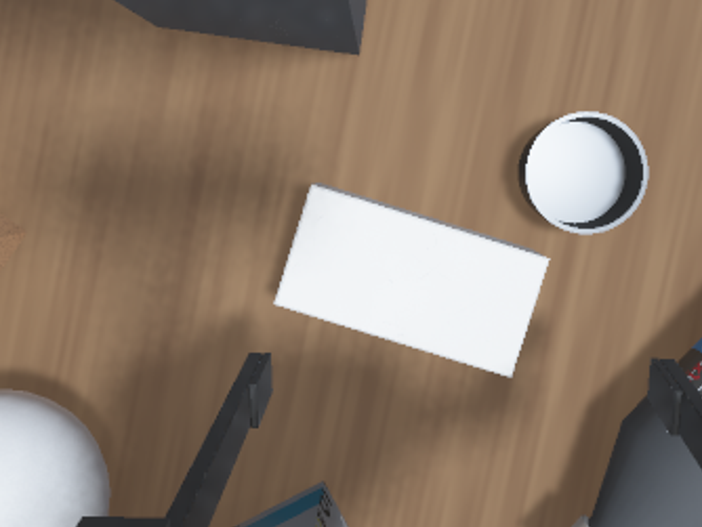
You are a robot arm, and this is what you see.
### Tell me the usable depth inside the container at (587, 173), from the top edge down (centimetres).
1.4

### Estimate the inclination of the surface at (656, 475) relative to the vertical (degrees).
36

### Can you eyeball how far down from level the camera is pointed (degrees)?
82

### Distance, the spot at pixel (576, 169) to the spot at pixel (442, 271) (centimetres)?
5.8

